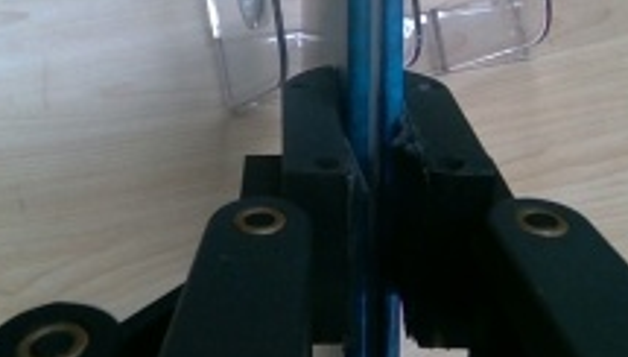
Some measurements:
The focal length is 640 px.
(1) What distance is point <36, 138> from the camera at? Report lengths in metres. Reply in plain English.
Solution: Point <36, 138> is at a depth of 0.371 metres.
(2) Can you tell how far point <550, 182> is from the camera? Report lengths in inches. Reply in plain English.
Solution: The camera sees point <550, 182> at a depth of 19.0 inches.
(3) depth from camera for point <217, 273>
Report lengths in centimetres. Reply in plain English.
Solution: Looking through the camera, point <217, 273> is about 6.8 centimetres away.
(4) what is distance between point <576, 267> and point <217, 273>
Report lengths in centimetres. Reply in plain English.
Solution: The distance separating point <576, 267> and point <217, 273> is roughly 3.8 centimetres.
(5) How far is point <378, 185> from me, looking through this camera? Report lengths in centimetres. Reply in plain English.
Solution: Relative to the camera, point <378, 185> sits at a depth of 9.7 centimetres.
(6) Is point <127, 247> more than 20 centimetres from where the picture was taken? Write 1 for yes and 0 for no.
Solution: 1
